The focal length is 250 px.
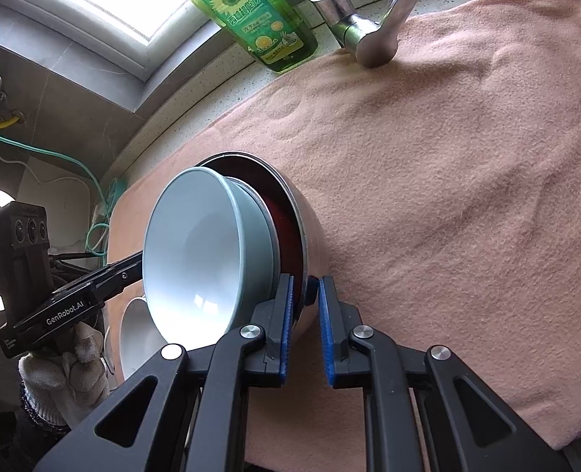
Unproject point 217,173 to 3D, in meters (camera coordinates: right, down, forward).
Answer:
(-0.039, -0.033, 0.130)

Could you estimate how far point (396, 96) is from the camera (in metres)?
0.17

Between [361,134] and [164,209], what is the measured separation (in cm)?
16.0

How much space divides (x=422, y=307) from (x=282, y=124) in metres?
0.21

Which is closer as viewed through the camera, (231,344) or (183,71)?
(231,344)

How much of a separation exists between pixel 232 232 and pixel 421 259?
12.3cm

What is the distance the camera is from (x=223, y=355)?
6.9 centimetres

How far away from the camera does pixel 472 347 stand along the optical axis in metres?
0.12

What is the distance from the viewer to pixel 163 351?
2.67 inches

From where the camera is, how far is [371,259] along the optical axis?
170mm

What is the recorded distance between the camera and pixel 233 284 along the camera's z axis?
158 mm

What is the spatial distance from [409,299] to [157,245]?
0.579ft

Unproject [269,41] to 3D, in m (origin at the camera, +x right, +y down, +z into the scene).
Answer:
(-0.031, -0.246, 0.254)

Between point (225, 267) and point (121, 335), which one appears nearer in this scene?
point (225, 267)

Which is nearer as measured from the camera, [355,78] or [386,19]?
[386,19]

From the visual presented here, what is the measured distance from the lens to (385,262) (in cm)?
16.4

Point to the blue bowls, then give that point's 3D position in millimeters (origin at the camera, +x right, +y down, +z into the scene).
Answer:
(202, 254), at (-60, 13, 165)

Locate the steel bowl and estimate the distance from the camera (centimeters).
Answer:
(311, 237), 12.7 centimeters

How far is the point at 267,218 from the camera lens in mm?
124
